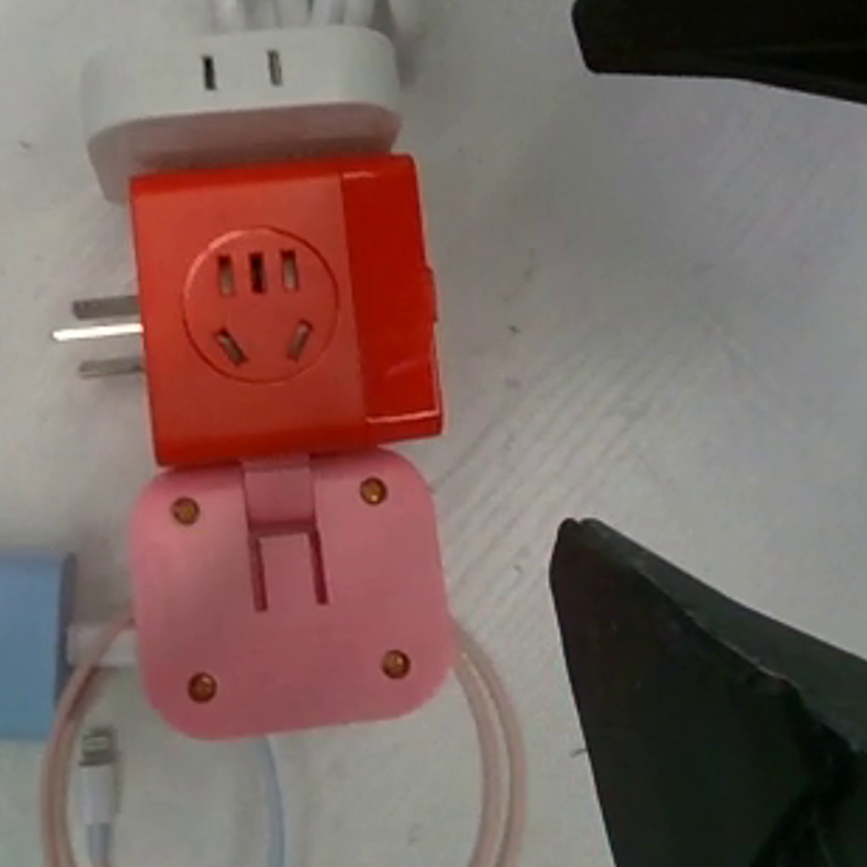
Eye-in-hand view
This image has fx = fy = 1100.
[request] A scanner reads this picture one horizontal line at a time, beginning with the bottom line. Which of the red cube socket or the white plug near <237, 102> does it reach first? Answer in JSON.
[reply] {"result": "the red cube socket"}
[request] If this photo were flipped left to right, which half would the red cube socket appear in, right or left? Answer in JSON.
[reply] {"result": "right"}
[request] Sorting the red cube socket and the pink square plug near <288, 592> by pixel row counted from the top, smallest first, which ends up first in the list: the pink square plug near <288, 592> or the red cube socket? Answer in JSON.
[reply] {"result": "the red cube socket"}
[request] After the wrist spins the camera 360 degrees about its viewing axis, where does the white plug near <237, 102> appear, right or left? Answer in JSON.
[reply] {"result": "left"}
